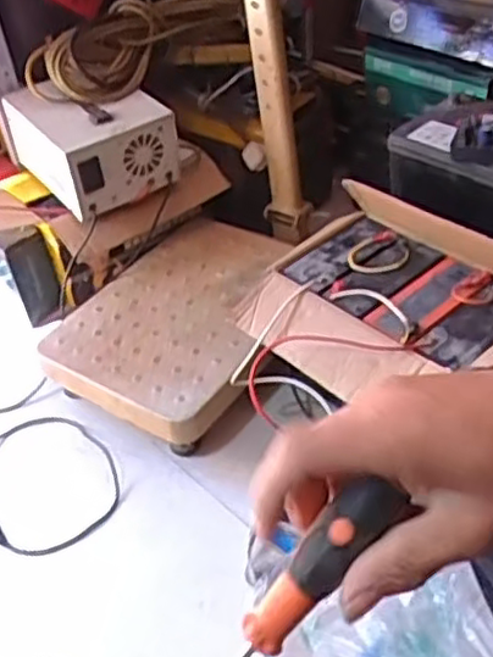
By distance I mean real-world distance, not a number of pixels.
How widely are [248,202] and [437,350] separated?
0.545 m

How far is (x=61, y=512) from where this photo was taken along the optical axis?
1.086 meters

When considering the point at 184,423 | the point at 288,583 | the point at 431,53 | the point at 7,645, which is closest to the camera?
the point at 288,583

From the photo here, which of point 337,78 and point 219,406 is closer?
point 219,406

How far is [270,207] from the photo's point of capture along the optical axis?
4.530 feet

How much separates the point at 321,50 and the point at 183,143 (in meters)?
0.419

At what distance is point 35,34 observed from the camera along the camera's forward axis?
1321 mm

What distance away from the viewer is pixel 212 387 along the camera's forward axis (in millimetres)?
1099

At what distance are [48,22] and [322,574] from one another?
123.9 centimetres

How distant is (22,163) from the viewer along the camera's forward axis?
4.461 ft

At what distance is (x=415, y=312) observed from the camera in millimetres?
999

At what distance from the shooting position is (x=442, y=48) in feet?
4.040

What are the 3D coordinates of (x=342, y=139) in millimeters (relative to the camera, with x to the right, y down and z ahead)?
(177, -349, 1435)

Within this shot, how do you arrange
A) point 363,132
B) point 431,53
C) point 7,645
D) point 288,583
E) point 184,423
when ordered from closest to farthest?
1. point 288,583
2. point 7,645
3. point 184,423
4. point 431,53
5. point 363,132

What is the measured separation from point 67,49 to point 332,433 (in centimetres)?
105.8

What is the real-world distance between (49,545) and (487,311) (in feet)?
2.066

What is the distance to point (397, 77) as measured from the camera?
1313 millimetres

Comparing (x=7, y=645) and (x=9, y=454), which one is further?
(x=9, y=454)

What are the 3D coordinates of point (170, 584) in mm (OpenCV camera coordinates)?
(-92, 308, 996)

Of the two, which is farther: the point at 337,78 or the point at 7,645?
the point at 337,78

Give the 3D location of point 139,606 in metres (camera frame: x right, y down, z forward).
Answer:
(-0.126, 0.328, 0.981)

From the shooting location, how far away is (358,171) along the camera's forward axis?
59.98 inches

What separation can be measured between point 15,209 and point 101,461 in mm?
439
